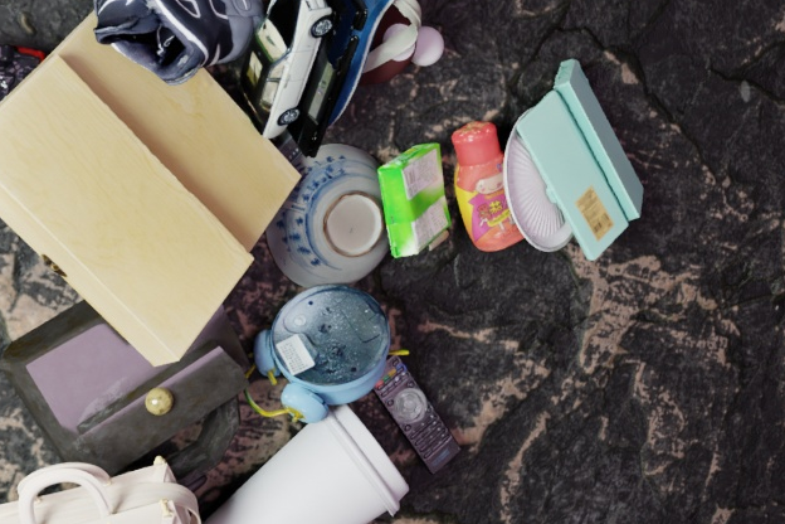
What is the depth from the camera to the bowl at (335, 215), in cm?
115.9
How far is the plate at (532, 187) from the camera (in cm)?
124.7
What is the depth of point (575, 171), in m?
1.234
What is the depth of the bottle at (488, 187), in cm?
123.0
